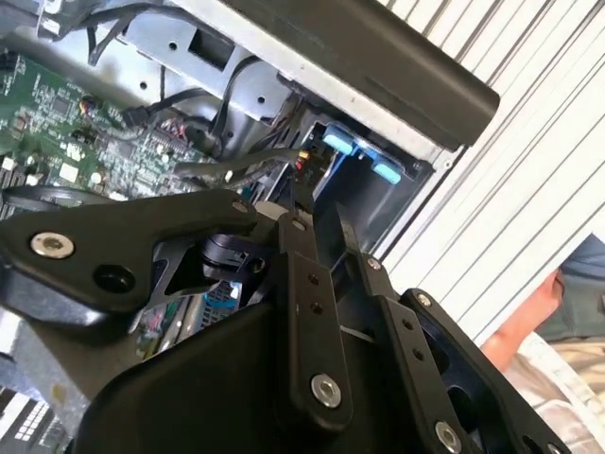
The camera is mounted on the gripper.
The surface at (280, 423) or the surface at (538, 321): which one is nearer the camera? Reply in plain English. The surface at (280, 423), it seems.
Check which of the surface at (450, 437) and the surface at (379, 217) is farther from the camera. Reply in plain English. The surface at (379, 217) lies farther out.
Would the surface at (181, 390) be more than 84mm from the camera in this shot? no
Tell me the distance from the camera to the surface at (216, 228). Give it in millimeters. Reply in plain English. Somewhere near 98mm.
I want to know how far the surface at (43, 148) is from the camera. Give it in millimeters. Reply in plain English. 317mm or so.
